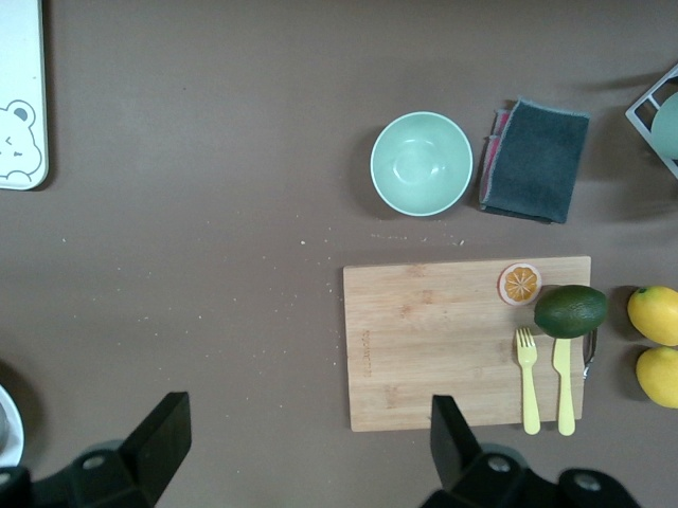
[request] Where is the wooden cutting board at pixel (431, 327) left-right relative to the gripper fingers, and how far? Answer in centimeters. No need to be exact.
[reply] Right: 14 cm.
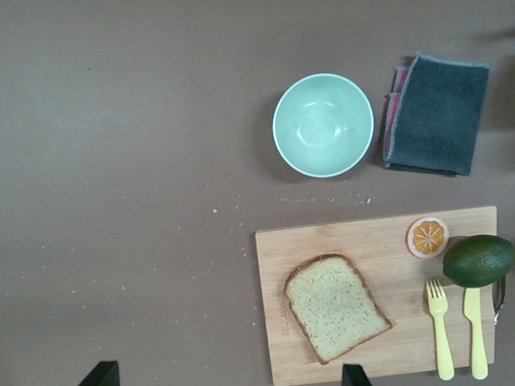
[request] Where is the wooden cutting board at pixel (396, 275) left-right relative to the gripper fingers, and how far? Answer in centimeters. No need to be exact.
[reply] Right: 21 cm.
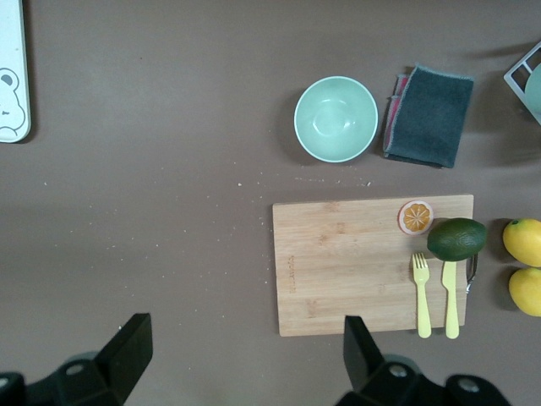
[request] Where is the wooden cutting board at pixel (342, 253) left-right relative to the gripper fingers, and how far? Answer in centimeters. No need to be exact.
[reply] Right: 13 cm.
